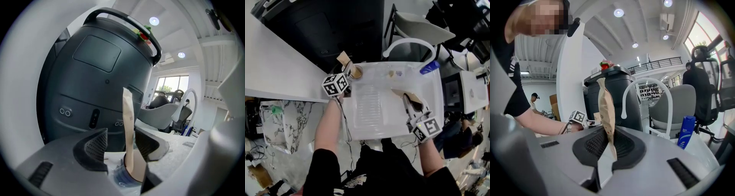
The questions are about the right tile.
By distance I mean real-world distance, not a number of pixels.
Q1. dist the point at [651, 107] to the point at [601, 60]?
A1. The point at [651, 107] and the point at [601, 60] sit about 291.3 centimeters from each other.

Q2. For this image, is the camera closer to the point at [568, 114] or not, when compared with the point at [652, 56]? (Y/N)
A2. Y

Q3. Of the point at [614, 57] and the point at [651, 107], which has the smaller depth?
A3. In this photo, of the point at [614, 57] and the point at [651, 107], the one closer to the camera is the point at [651, 107].

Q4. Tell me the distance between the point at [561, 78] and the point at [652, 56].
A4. Straight-line distance, the point at [561, 78] to the point at [652, 56]: 675.9 centimeters.

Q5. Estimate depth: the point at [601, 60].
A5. The camera depth at the point at [601, 60] is 251.7 centimeters.

